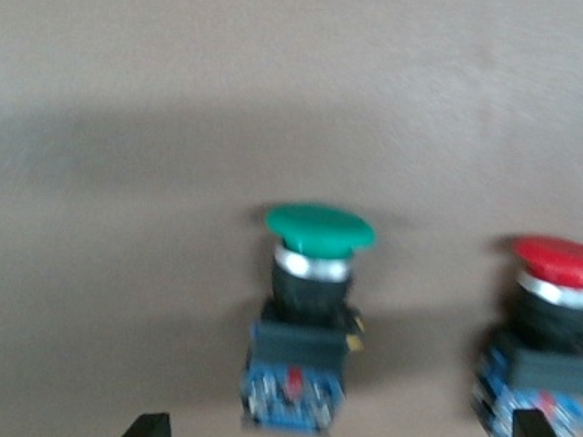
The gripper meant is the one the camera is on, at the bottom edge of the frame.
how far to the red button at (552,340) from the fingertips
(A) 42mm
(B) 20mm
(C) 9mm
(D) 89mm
(D)
